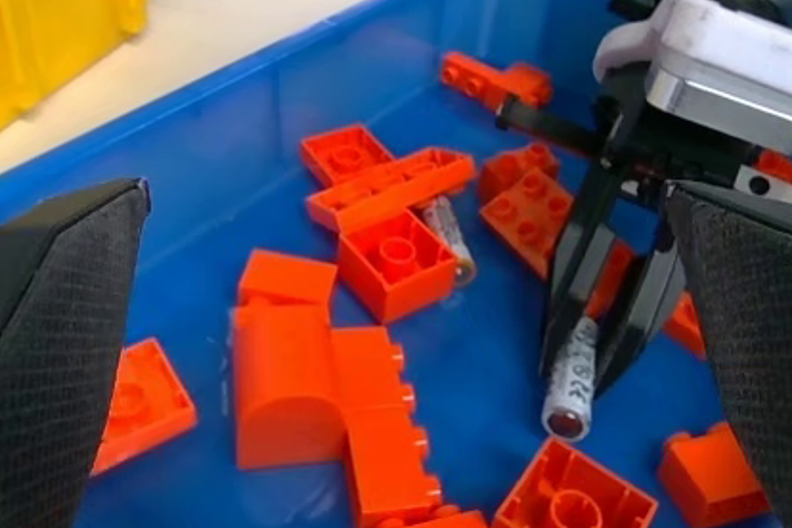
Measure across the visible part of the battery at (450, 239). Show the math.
Actual size ≈ 3.4 cm
Opposite edges: (432, 202), (471, 281)
Apparent size = sqrt((471 - 432)^2 + (281 - 202)^2) = 88 px
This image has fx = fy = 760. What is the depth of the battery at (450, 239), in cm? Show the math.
Depth = focal length * actual size / apparent size = 760 * 3.4 / 88 = 29.4 cm
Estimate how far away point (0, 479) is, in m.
0.06
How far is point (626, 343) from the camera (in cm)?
22.6
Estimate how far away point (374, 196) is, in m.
0.27
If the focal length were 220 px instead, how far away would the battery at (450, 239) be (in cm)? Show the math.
Depth = focal length * actual size / apparent size = 220 * 3.4 / 88 = 8.5 cm
